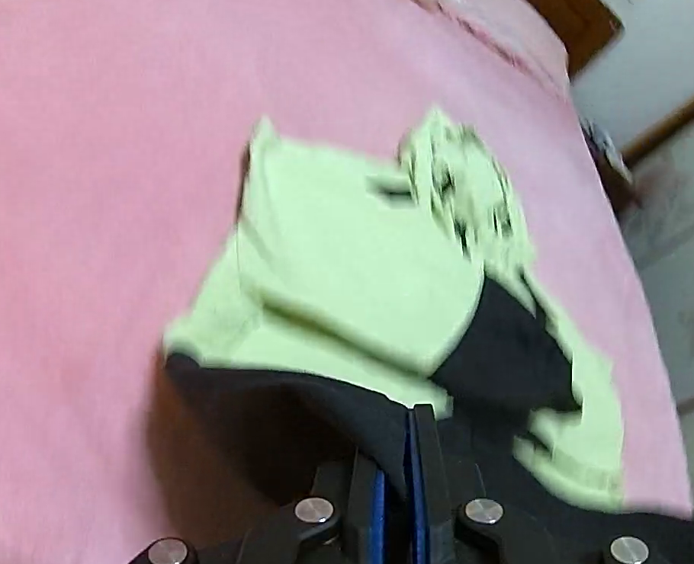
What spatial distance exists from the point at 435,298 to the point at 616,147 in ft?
6.79

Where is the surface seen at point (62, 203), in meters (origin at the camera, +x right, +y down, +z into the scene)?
(-0.206, -0.058, 0.291)

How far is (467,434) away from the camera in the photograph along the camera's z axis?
0.38m

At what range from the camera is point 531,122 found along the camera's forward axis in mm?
1107

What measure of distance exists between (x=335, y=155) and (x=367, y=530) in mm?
463

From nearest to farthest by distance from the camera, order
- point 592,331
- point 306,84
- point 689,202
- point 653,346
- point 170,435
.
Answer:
point 170,435
point 306,84
point 592,331
point 653,346
point 689,202

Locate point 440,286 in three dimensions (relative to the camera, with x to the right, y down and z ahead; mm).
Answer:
(97, 5, 481)

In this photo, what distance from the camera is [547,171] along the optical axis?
0.96 metres

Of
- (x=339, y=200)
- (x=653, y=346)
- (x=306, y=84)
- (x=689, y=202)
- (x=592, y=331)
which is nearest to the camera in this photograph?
(x=339, y=200)

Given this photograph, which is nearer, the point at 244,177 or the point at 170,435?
the point at 170,435

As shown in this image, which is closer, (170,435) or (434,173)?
(170,435)

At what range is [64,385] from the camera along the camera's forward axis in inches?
9.07

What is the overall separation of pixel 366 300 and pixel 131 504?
25.0cm

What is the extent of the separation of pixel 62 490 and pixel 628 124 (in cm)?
240.9

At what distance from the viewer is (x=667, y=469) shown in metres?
0.59

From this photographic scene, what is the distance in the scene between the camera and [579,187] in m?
1.05

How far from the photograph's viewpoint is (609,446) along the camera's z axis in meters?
0.49

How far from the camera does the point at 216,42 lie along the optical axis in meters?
0.50

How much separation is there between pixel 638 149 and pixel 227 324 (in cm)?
233.1

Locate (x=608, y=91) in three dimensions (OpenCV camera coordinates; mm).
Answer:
(1174, -891, 1780)

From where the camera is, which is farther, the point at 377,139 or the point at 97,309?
the point at 377,139

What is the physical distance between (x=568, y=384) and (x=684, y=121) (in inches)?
80.55

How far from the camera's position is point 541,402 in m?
0.45
